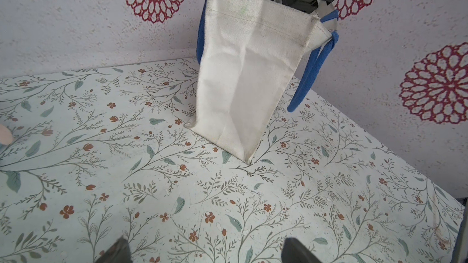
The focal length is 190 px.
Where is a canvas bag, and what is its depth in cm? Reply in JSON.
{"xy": [259, 35], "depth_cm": 24.5}
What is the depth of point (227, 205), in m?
0.301
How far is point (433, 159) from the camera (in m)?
0.468
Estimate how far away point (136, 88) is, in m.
0.433
